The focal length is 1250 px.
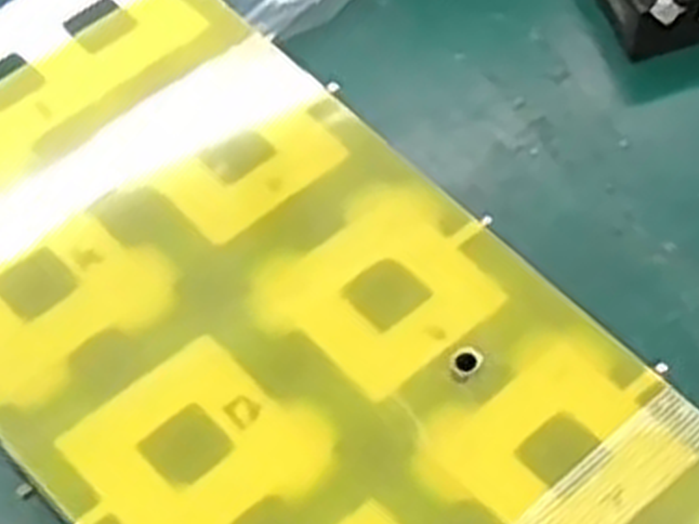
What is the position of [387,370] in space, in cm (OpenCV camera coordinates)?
(1.0, 2.9, 33.8)

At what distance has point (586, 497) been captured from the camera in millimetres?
312

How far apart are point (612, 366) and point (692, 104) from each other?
0.843 feet

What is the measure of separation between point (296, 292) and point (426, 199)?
4.8 cm

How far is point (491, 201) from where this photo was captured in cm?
51.9

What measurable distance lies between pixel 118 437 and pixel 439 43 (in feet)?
1.020

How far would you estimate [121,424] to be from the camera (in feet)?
1.101

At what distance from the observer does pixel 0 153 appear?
0.395 m

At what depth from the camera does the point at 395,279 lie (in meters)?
0.353

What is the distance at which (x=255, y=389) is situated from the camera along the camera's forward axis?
0.338 m

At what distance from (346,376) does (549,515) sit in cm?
6.7

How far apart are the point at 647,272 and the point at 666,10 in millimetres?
127

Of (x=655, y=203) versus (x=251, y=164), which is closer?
(x=251, y=164)

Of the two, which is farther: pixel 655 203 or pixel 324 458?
pixel 655 203

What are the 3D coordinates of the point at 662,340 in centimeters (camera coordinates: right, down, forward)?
(12.2, 3.0, 47.7)

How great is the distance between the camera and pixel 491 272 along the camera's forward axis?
1.155ft

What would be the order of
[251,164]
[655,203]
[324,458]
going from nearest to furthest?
[324,458] → [251,164] → [655,203]

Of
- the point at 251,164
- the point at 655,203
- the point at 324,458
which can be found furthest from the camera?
the point at 655,203

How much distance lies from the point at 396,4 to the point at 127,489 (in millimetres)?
333

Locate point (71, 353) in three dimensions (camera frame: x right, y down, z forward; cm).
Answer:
(-7.4, 2.5, 34.8)

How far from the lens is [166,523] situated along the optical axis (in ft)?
1.050

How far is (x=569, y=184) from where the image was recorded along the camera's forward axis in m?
0.528
